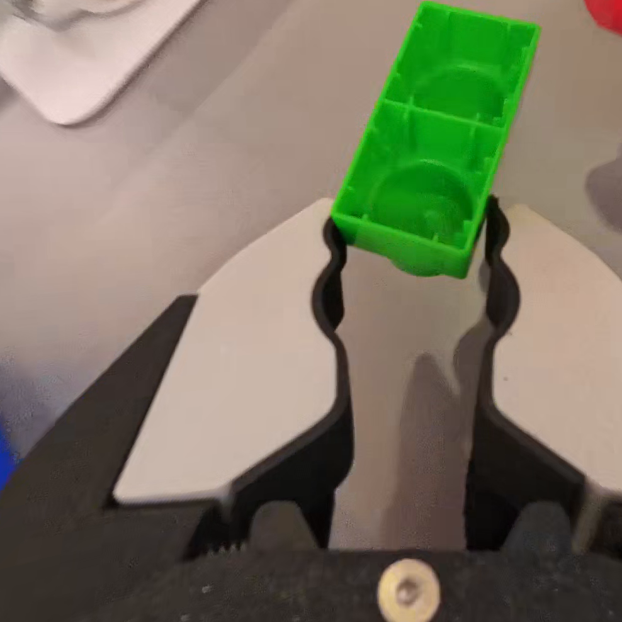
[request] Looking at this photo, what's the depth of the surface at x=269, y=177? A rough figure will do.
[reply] approx. 25 centimetres
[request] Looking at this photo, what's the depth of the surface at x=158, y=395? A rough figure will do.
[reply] approx. 8 centimetres
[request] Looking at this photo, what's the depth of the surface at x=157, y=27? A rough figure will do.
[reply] approx. 33 centimetres
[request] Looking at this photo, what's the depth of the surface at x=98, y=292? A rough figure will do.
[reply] approx. 28 centimetres
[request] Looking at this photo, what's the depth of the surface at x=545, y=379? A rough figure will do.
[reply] approx. 7 centimetres
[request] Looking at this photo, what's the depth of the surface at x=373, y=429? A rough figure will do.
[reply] approx. 19 centimetres
